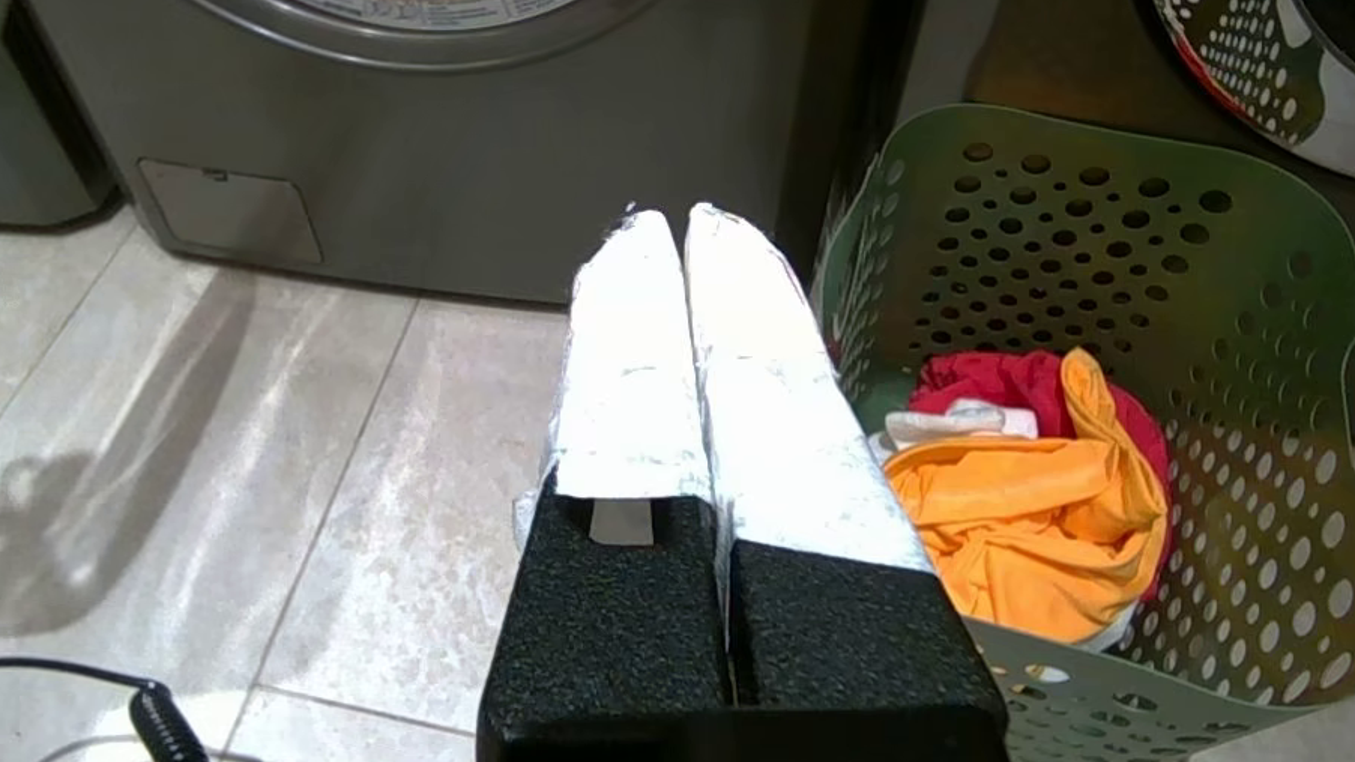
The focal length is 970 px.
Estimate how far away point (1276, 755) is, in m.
0.706
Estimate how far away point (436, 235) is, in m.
0.924
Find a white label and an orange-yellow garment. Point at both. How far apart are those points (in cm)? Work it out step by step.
White label: at (479, 2), depth: about 74.9 cm
Orange-yellow garment: at (1040, 513), depth: about 65.3 cm
Offset in the image plane: about 53.8 cm
Depth offset = 74.9 - 65.3 = 9.6 cm
Total distance = sqrt(offset in the image plane^2 + depth offset^2) = sqrt(53.8^2 + 9.6^2) = 54.6 cm
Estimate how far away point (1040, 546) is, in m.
0.645
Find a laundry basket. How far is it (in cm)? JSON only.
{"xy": [1040, 232], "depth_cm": 73.9}
